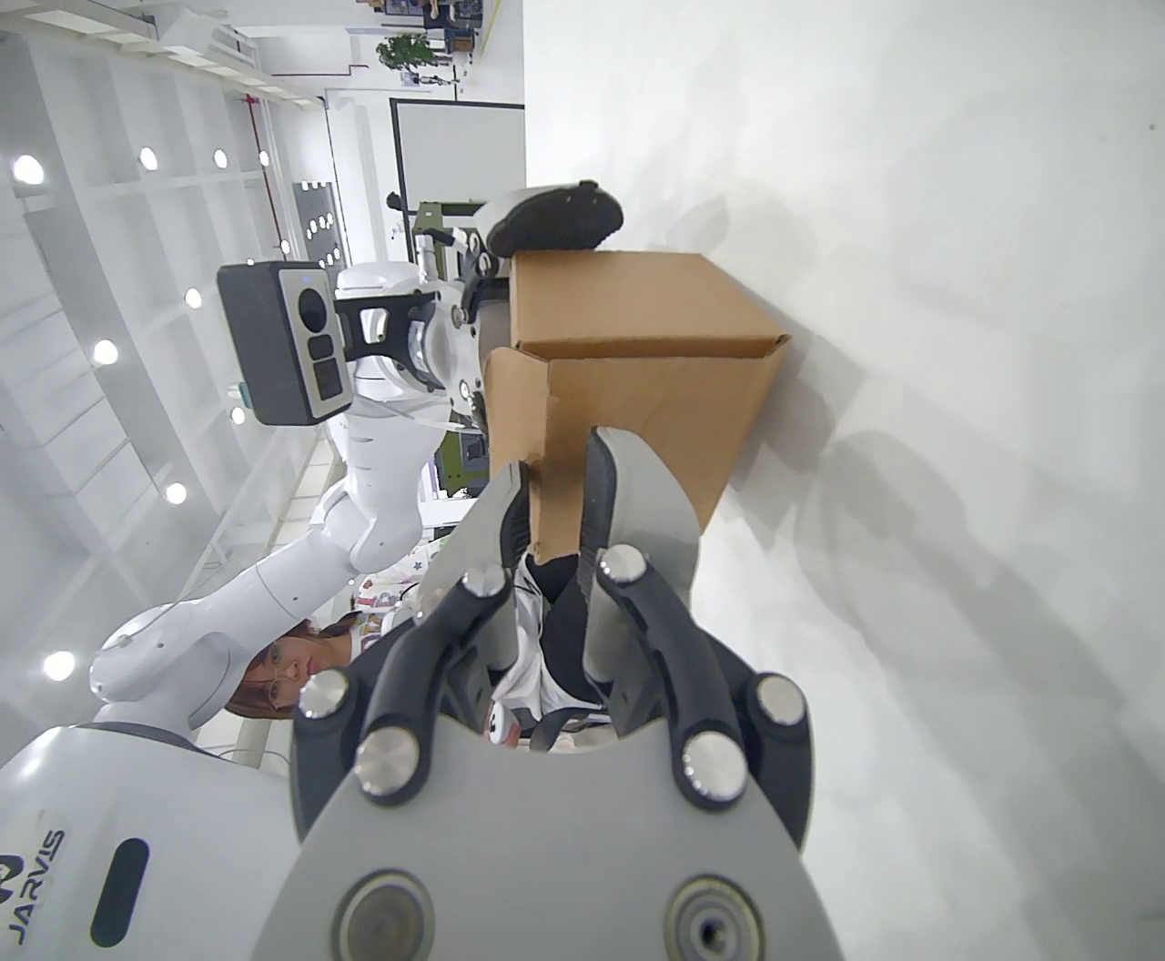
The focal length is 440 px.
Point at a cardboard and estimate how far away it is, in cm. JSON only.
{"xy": [653, 345], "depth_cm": 11.8}
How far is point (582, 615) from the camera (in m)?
0.770
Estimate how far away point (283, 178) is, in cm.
501.0
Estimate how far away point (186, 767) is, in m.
0.339
